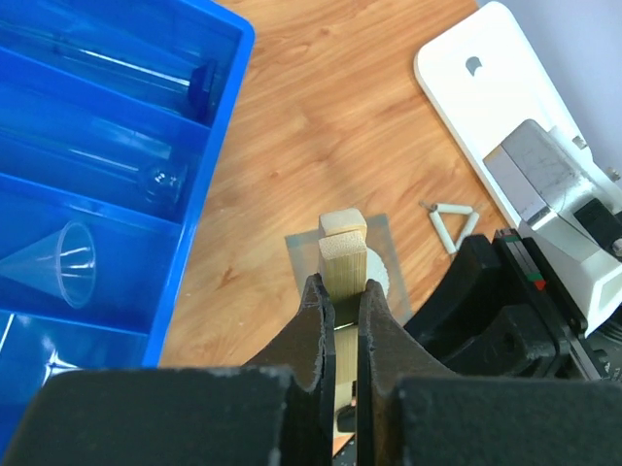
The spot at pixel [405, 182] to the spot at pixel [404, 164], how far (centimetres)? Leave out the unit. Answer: 2.1
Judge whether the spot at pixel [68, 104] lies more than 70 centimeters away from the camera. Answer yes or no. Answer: no
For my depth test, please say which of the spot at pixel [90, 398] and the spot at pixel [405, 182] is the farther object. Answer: spot at pixel [405, 182]
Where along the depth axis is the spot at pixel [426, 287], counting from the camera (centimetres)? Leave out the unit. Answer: 47.9
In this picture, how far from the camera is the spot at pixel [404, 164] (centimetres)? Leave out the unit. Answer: 49.1
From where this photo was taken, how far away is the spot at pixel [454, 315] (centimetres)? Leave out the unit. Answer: 19.2
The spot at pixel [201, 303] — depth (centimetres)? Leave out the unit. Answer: 38.4
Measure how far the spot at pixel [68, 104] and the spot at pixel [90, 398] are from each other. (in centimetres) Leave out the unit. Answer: 38.8
